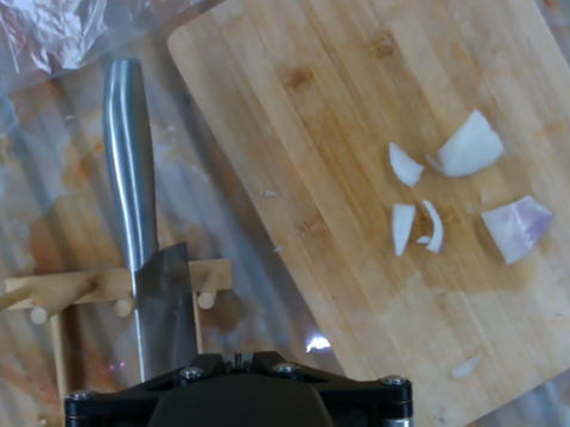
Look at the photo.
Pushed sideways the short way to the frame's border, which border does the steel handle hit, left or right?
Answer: left
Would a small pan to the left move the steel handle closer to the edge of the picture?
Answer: no
